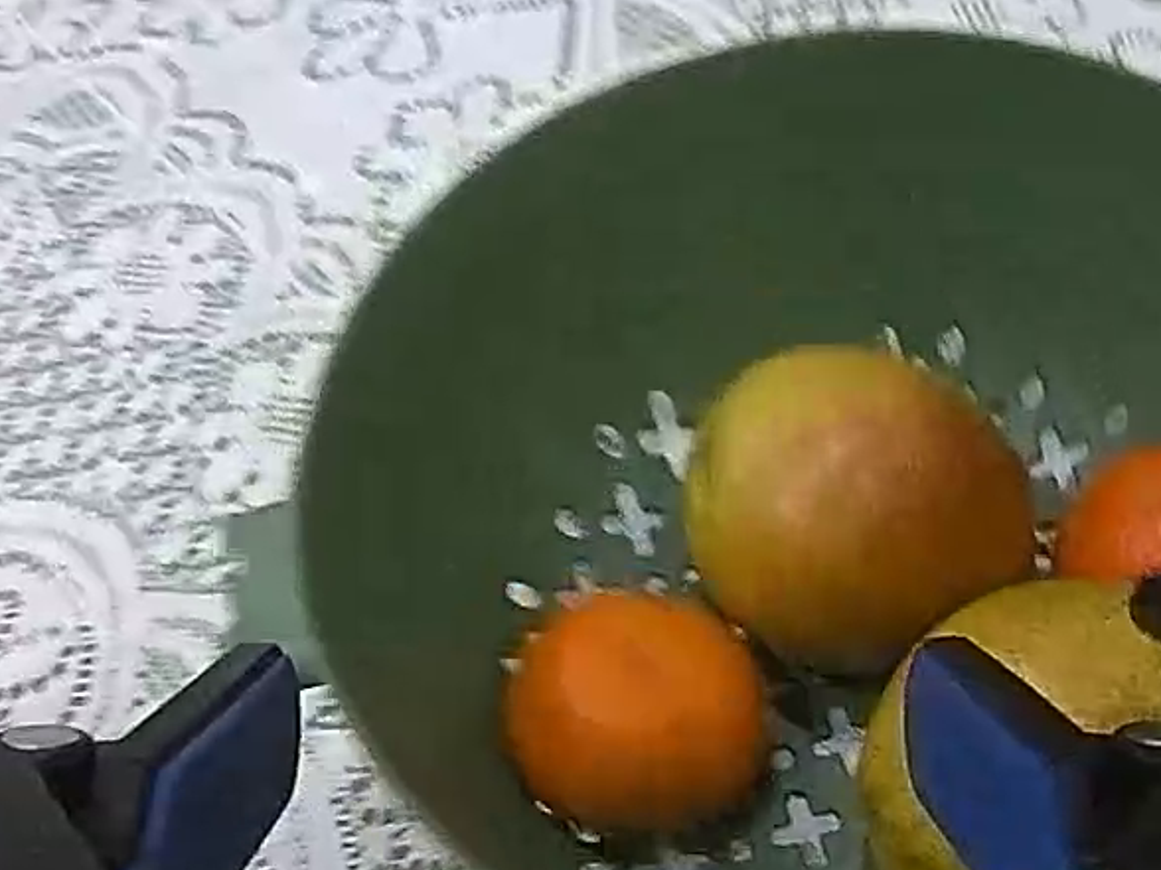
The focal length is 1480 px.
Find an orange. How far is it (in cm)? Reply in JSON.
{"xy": [630, 697], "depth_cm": 24.8}
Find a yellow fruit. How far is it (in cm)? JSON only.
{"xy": [850, 494], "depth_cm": 25.1}
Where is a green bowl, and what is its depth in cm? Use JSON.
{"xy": [1124, 271], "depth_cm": 29.4}
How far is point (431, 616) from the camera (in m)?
0.259
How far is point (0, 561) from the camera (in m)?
0.331
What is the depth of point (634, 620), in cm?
25.8
